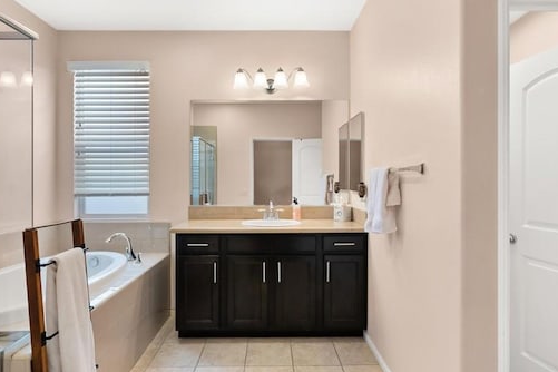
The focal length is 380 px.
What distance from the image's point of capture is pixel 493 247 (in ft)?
4.73

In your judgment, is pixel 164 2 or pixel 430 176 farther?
pixel 164 2

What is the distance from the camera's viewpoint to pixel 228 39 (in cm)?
337

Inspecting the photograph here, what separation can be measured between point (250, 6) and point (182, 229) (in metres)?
1.76

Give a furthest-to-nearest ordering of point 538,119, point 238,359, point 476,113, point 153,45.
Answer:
1. point 153,45
2. point 238,359
3. point 538,119
4. point 476,113

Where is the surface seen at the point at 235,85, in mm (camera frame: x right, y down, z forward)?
(-386, -893, 3361)

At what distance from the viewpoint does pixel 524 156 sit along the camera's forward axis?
7.13ft

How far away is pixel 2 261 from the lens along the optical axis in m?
1.84

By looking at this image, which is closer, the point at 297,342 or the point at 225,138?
the point at 297,342

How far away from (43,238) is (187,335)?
4.09ft

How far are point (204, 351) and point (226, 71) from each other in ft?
7.53

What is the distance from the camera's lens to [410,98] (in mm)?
1969

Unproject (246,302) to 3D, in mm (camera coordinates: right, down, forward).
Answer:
(-244, 874, 2863)

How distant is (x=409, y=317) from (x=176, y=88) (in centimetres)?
262

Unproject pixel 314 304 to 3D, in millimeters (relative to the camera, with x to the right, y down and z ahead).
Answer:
(267, 891, 2876)

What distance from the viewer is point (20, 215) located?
6.21ft

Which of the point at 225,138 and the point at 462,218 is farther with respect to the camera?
the point at 225,138

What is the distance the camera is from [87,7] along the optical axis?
2.89 meters

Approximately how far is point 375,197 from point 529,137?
90 cm

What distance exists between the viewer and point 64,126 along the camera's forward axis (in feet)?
11.0

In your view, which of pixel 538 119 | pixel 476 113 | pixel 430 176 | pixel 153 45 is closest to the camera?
pixel 476 113

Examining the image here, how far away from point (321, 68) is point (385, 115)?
1.23 metres

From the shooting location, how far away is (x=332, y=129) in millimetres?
3425
